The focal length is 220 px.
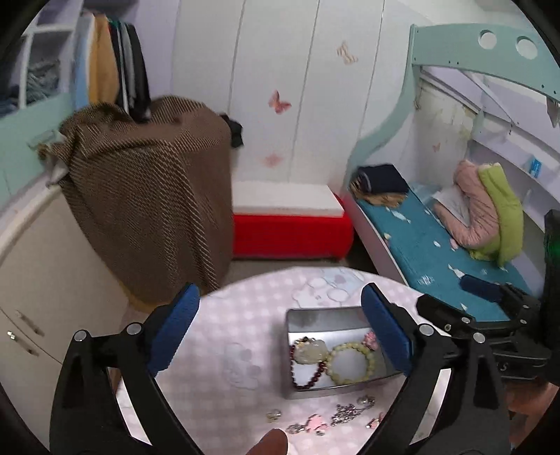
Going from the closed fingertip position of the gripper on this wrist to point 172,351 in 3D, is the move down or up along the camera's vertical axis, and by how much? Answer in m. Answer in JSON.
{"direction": "down", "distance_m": 0.020}

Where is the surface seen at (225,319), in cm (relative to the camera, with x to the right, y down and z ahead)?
(-7.6, 12.8, 26.7)

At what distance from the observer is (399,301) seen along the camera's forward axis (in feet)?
1.033

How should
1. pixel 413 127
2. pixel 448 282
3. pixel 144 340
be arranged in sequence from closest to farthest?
pixel 144 340 < pixel 448 282 < pixel 413 127

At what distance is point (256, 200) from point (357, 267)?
2.523 ft

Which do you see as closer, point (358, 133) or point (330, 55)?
point (330, 55)

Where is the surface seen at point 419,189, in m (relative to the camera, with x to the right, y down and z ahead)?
(1.040, -0.269, 1.359)

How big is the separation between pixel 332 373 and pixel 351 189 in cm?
119.4

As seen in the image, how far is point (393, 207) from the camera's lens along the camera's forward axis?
1165 millimetres

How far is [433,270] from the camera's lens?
774mm

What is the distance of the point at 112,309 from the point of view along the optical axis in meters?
0.665

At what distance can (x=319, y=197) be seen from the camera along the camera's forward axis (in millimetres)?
1235

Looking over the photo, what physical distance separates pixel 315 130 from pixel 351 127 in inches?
9.14

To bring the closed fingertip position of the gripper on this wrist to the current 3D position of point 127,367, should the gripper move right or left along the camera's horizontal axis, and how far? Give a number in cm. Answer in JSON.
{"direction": "left", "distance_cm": 4.9}

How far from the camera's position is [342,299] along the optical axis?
1.031 ft

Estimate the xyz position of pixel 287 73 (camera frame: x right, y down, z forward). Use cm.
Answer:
(3.5, -81.8, 95.2)

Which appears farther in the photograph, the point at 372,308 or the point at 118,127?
the point at 118,127

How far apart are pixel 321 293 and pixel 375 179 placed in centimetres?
100.5

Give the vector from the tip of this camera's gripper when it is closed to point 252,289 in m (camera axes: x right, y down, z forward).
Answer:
(-0.042, 0.063, 0.182)

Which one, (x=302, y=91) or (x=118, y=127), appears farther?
(x=302, y=91)

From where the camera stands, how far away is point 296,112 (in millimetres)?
1095

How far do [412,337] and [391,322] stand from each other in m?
0.014

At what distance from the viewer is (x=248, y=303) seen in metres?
0.293

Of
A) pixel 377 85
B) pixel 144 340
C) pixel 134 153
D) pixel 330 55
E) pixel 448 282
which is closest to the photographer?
pixel 144 340

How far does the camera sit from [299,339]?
0.813 ft

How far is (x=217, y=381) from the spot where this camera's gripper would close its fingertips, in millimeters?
177

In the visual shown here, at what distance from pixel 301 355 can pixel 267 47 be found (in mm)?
1264
